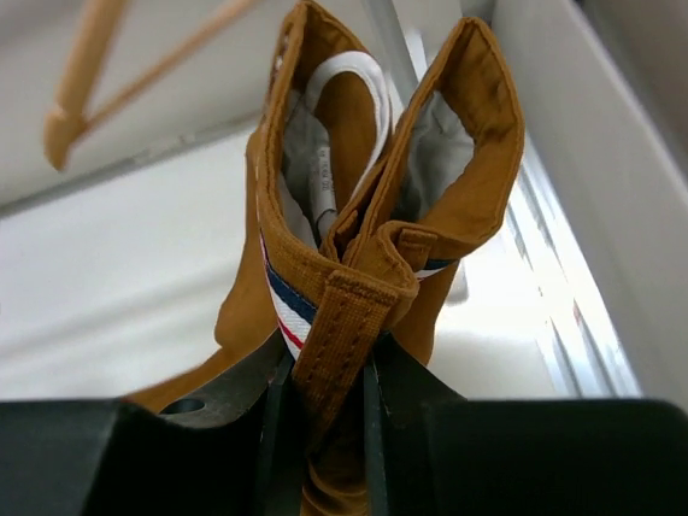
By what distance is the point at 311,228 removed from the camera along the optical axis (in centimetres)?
14.6

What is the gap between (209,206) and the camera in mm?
667

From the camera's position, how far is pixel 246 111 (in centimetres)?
71.7

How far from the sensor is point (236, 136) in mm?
701

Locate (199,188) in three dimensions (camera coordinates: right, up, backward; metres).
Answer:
(-0.207, 0.099, -0.685)

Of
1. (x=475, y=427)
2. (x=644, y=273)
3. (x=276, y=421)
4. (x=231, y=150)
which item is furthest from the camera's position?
(x=231, y=150)

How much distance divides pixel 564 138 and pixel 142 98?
1.798 feet

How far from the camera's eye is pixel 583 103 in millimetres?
447

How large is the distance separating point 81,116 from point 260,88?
0.403 metres

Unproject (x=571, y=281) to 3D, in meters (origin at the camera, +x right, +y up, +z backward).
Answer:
(0.241, -0.025, -0.497)

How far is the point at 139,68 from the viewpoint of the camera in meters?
0.615

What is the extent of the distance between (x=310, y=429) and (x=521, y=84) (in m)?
0.591

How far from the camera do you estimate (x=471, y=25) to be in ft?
0.494

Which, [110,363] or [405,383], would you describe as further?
[110,363]

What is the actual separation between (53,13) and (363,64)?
1.781ft

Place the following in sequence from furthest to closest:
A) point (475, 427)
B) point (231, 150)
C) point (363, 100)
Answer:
point (231, 150) → point (363, 100) → point (475, 427)

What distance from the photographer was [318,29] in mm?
162

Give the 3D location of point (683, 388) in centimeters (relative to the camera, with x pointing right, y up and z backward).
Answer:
(28.2, -10.9, -38.7)

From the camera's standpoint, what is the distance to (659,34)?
0.447 meters

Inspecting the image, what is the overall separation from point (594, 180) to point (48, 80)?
660 millimetres

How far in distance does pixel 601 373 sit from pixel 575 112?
259mm

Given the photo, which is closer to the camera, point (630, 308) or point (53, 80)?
point (630, 308)

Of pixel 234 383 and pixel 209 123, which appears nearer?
pixel 234 383
